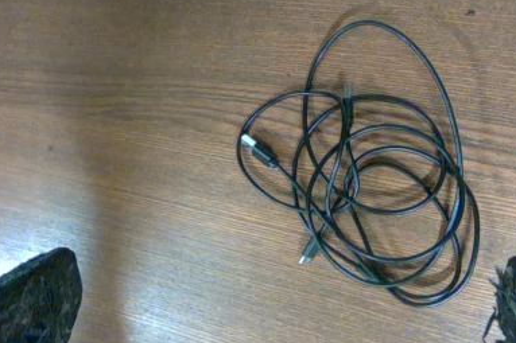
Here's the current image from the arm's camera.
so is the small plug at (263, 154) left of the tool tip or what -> yes
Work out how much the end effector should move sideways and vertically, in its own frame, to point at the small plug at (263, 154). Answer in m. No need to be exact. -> It's 0.02 m left and 0.10 m down.
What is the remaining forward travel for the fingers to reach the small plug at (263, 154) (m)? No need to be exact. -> 0.22 m along the approach axis.
